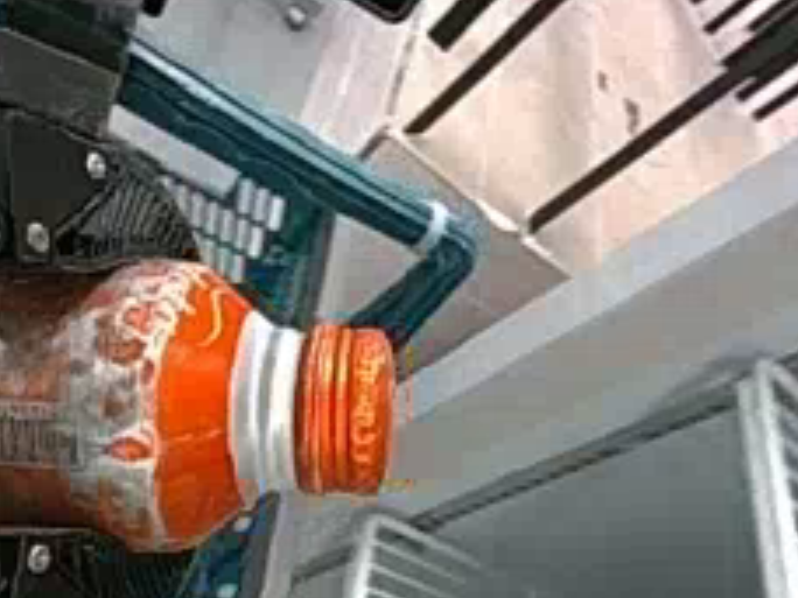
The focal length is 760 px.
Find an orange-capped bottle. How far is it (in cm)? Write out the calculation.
Location: (183, 396)
Edge pixels: (94, 274), (94, 529)
Size in pixels = 529 − 274 = 255 px
True size ≈ 4.8 cm
Depth = focal length × true size ÷ size in pixels = 760 × 4.8 ÷ 255 = 14.3 cm
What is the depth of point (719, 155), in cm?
223.6
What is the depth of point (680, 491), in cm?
48.8
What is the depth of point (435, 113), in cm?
132.1
